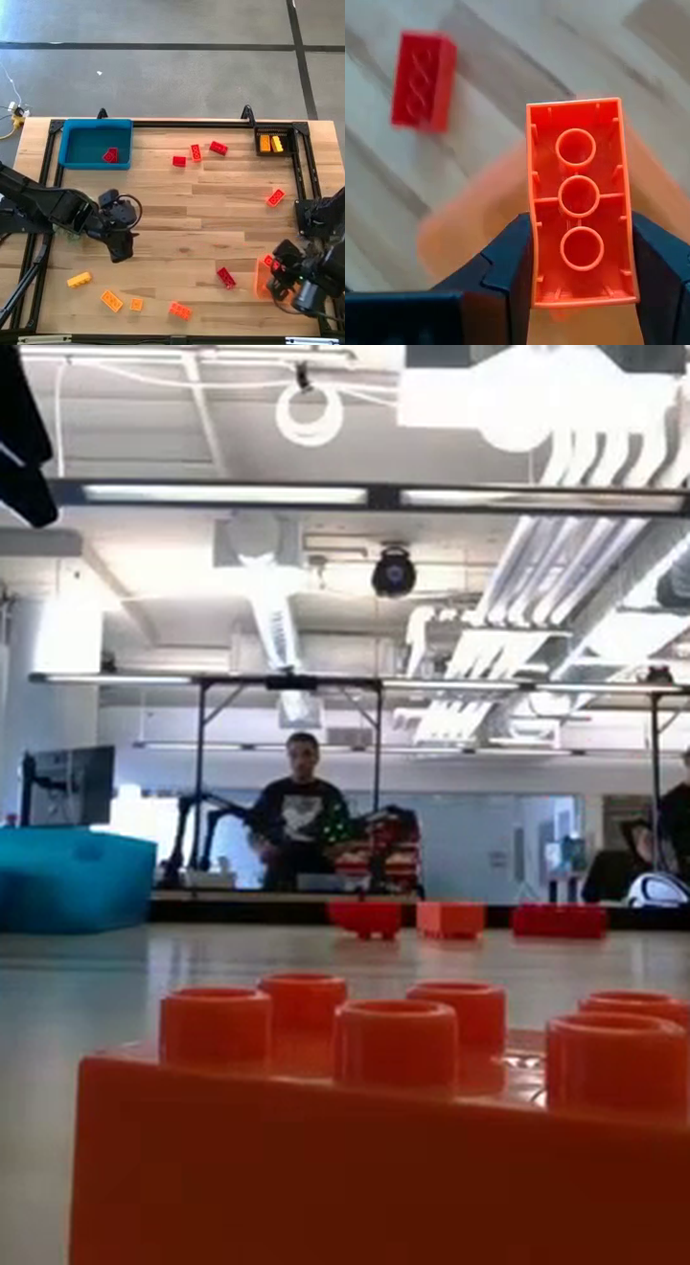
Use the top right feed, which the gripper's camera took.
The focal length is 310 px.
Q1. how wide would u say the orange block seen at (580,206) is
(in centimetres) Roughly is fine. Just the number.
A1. 3

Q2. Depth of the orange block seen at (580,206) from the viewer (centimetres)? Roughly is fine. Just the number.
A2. 10

